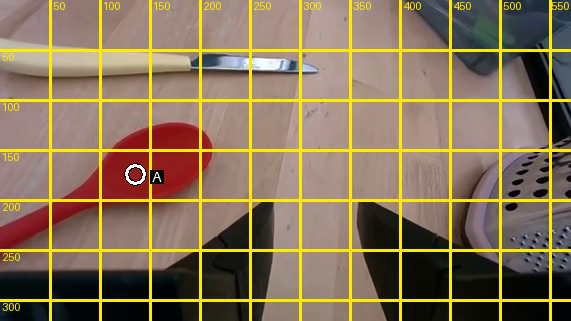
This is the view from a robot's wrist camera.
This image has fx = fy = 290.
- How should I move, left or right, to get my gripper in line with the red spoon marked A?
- It's left for the red spoon marked A.
